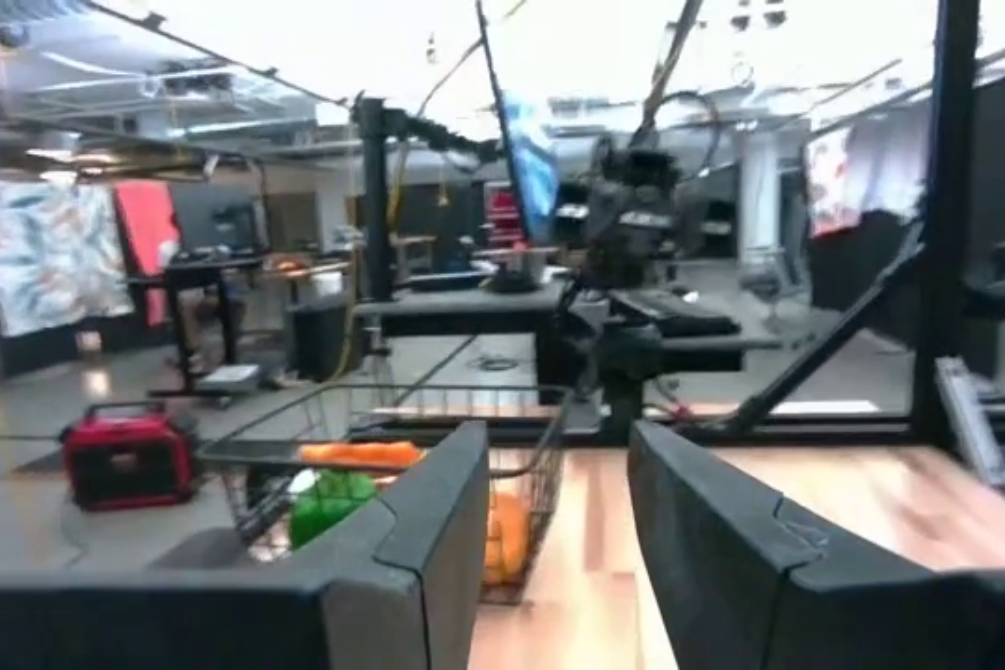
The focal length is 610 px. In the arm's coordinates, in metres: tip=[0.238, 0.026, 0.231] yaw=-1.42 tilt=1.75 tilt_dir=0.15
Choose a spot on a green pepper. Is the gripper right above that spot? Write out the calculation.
Green pepper: pixel (341, 492)
Spot straight below the gripper: below the image
Offset right in the image ≈ -0.160 m
Offset up in the image ≈ 0.371 m
Image right, in the arm's axes = (cos(yaw), sin(yaw)) = (cos(-1.42), sin(-1.42)) = (0.150, -0.989)
Image up, in the arm's axes = (-sin(yaw), cos(yaw)) = (0.989, 0.150)
Move = offset right × image right + offset up × image up = -0.160 × (0.150, -0.989) + 0.371 × (0.989, 0.150) = (0.343, 0.214) m
Goal = tip + move = (0.238, 0.026) + (0.343, 0.214) = (0.581, 0.240) m
Distance to move = √(0.343² + 0.214²) = 0.404 m
Lined up (within 0.02 m)? 0.404 ≥ 0.02, so no
